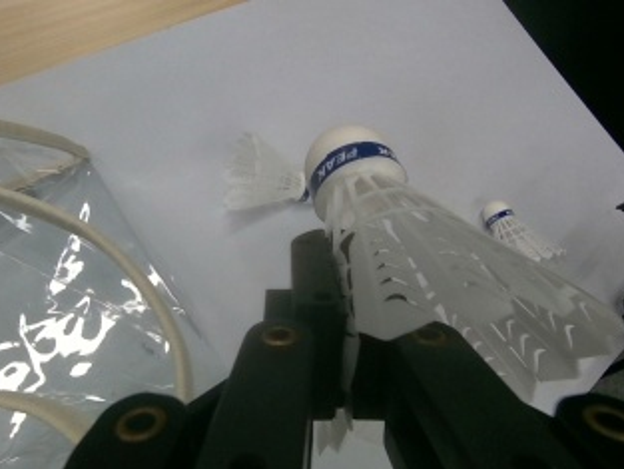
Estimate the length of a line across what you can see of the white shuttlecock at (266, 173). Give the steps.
True span ≈ 4.6 cm
Opposite edges: (266, 144), (266, 204)
Apparent span = 204 - 144 = 60 px
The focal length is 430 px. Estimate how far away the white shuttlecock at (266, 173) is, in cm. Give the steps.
Depth = focal length * true span / apparent span = 430 * 4.6 / 60 = 33.0 cm
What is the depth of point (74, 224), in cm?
14.0
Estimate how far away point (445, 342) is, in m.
0.07
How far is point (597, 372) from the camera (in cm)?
41.6
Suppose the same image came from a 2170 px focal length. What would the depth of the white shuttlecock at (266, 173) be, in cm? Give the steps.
Depth = focal length * true span / apparent span = 2170 * 4.6 / 60 = 166.4 cm
